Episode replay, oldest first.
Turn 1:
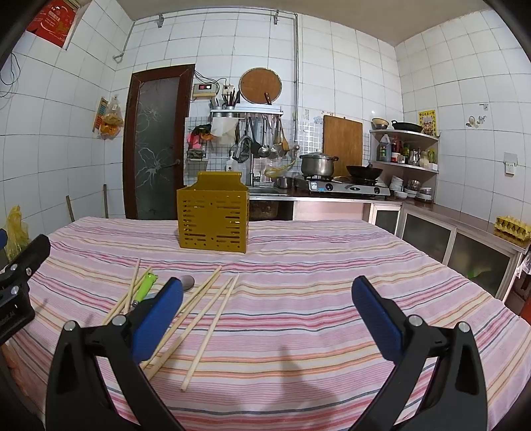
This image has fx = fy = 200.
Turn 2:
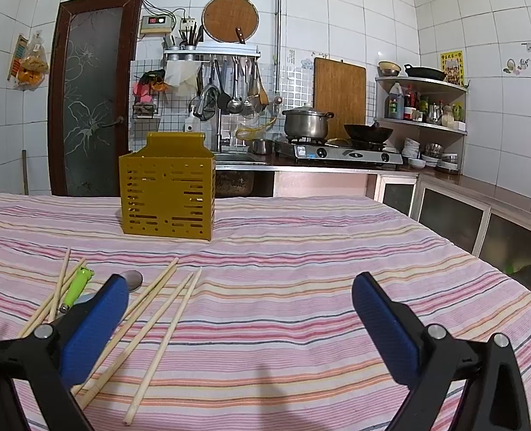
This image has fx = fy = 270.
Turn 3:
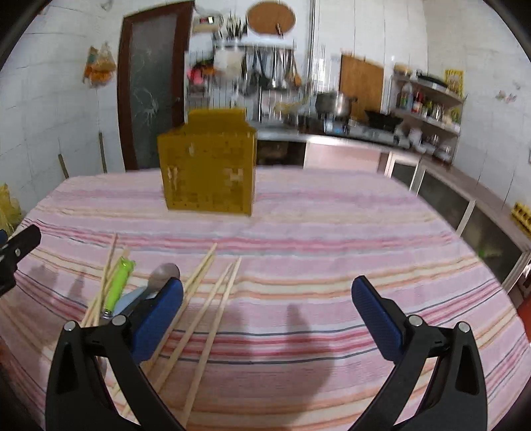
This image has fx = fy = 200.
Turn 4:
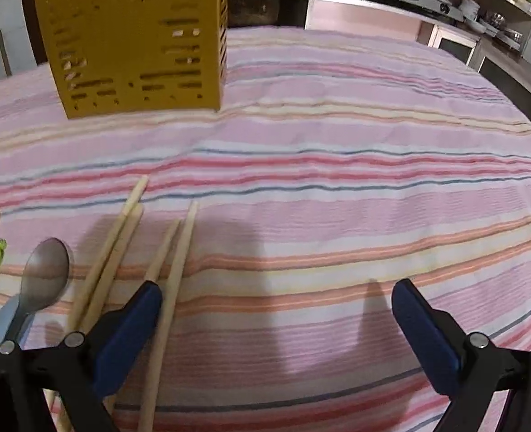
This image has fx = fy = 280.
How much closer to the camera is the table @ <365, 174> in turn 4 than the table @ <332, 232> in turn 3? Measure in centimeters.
12.7 centimetres.
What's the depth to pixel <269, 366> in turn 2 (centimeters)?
19.5 centimetres.
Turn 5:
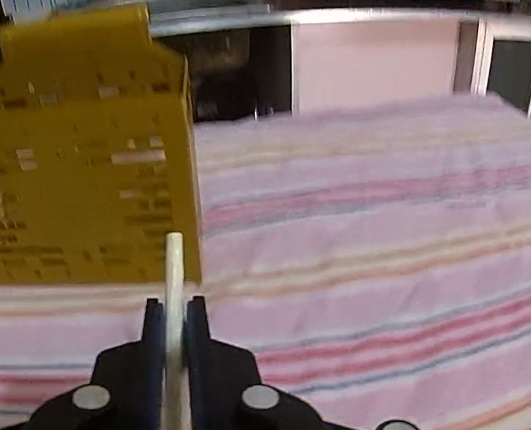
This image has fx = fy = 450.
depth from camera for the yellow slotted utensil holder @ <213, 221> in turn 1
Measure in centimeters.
41.4 centimetres.
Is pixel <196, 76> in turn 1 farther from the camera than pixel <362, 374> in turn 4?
Yes.
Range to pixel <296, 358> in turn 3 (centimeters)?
14.1 centimetres.
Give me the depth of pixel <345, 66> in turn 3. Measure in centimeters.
122.8 centimetres.
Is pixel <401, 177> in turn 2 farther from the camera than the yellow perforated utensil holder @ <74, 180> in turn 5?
Yes.
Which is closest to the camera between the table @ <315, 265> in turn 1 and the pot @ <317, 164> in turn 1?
The table.
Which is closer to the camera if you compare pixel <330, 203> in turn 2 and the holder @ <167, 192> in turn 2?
The holder @ <167, 192> in turn 2.
